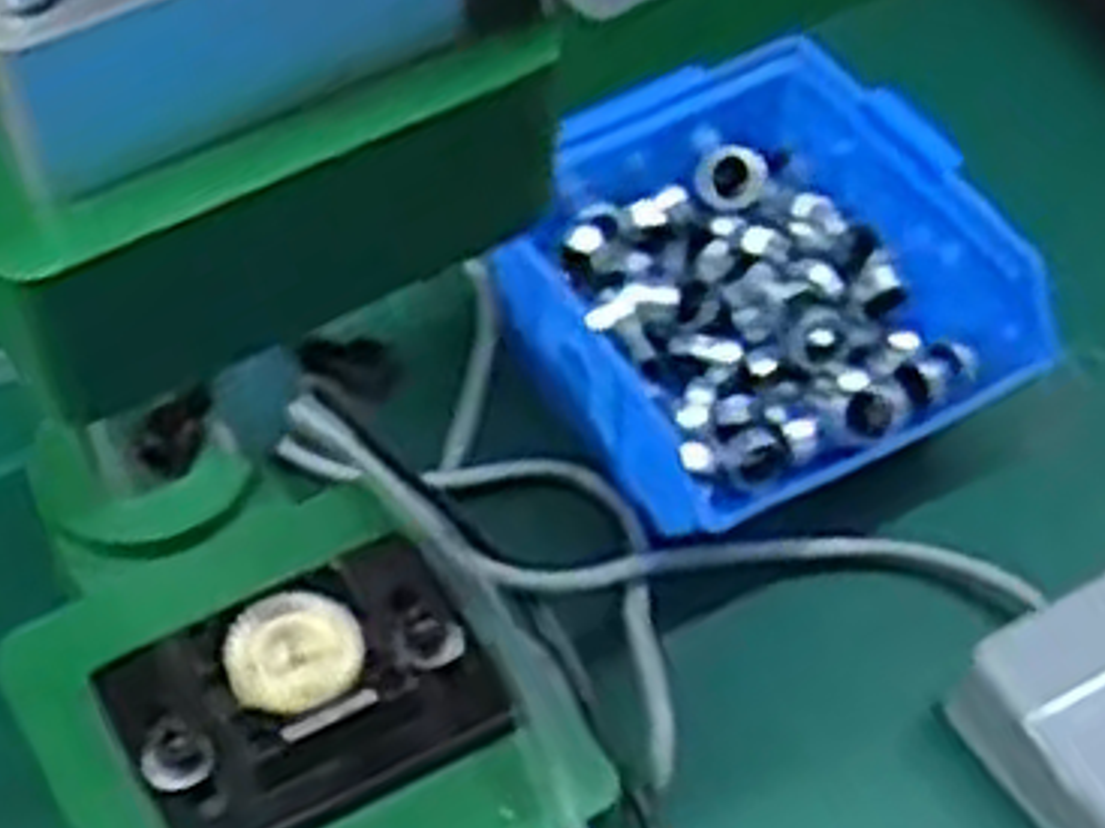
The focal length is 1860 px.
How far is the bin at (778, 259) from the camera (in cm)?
55.9
